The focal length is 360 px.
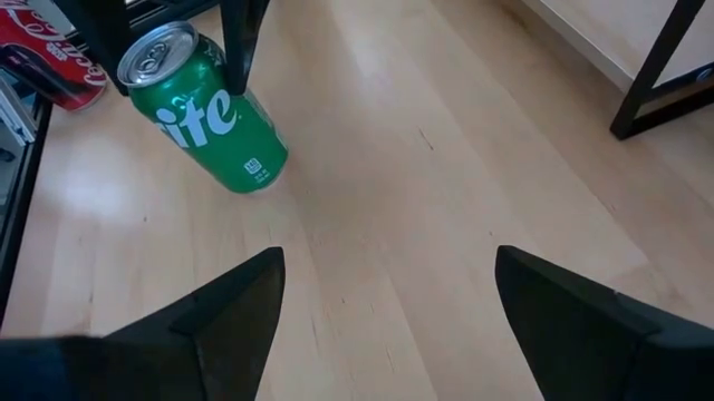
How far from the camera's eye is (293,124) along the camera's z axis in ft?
1.089

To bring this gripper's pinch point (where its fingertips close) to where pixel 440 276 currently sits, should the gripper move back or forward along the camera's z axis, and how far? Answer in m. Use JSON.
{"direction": "forward", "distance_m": 0.122}

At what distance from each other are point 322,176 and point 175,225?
0.136m

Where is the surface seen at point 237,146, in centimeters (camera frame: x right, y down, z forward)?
(-8.2, -3.7, 24.9)

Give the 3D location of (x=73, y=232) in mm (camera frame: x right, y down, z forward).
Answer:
(-271, 31, 343)

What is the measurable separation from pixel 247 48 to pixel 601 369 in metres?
0.221

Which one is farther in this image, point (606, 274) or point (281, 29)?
point (281, 29)

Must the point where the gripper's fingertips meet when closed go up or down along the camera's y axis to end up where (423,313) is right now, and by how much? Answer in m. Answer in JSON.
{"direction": "down", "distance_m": 0.052}

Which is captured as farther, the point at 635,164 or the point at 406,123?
the point at 406,123

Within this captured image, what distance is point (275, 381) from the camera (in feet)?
0.742

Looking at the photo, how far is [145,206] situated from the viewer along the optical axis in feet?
1.091

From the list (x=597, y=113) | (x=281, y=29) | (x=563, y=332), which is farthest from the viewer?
(x=281, y=29)

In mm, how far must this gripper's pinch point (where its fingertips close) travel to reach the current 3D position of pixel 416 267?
135

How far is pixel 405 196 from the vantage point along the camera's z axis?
26.5 centimetres

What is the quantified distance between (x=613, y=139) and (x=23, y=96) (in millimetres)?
663

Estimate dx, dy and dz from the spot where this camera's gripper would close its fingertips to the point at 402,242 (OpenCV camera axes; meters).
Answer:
(0.021, 0.011, 0.140)

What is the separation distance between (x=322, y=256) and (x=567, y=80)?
0.752 feet

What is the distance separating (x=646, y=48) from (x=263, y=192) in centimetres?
28.1

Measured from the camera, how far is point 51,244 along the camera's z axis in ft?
1.124

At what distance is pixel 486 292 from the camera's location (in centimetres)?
21.9

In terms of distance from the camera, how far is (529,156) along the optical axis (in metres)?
0.254

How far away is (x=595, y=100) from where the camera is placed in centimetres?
26.1

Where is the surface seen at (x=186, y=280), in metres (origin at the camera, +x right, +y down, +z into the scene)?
(-0.133, 0.063, 0.281)

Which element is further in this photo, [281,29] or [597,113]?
[281,29]

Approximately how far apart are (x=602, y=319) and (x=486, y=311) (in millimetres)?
159

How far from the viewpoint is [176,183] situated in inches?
13.22

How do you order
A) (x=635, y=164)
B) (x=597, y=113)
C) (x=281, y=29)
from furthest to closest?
1. (x=281, y=29)
2. (x=597, y=113)
3. (x=635, y=164)
